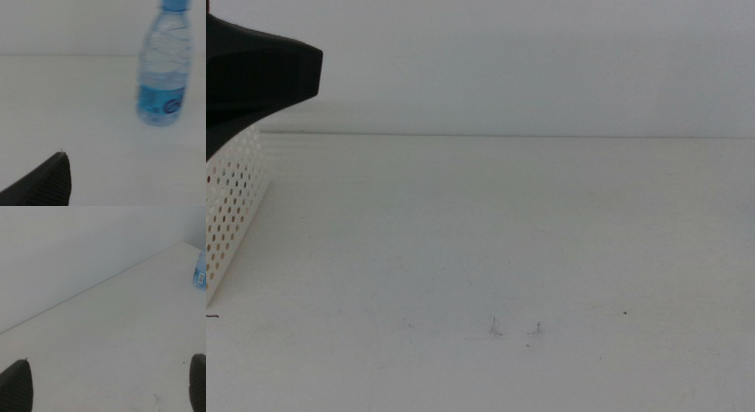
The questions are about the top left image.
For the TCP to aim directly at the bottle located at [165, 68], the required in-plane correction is 28 millimetres to the right and 4 millimetres up.
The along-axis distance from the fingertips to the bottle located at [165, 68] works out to 196 millimetres.
